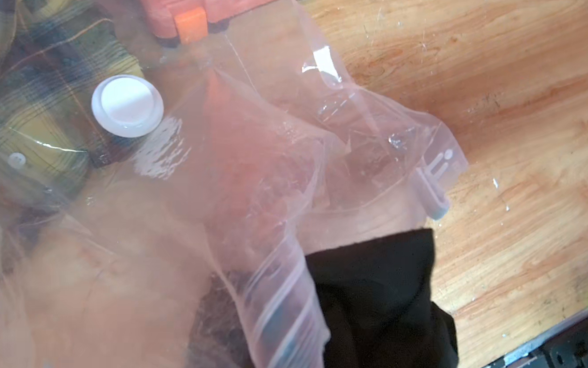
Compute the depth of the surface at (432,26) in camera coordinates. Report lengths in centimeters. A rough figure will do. 44 centimeters.
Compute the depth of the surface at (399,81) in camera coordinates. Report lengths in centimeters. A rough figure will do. 42 centimeters.
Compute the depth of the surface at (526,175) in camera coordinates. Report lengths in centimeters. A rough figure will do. 44 centimeters.
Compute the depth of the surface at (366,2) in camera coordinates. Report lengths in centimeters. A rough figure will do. 43 centimeters.
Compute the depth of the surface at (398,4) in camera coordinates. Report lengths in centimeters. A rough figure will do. 44 centimeters.
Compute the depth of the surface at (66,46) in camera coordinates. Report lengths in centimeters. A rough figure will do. 27 centimeters.
